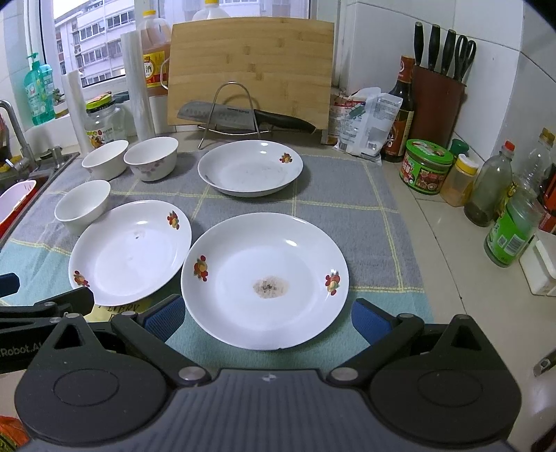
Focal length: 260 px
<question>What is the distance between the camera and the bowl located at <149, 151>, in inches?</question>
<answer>Around 18.0 in.</answer>
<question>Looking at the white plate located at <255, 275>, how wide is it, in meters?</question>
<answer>roughly 0.175 m</answer>
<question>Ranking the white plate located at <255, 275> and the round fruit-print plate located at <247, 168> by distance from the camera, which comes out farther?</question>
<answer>The round fruit-print plate, by depth.</answer>
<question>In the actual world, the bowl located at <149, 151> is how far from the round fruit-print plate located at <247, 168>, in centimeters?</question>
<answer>Close to 20.6 cm.</answer>
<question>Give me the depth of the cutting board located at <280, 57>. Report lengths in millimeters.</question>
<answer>The cutting board located at <280, 57> sits about 432 mm away.</answer>
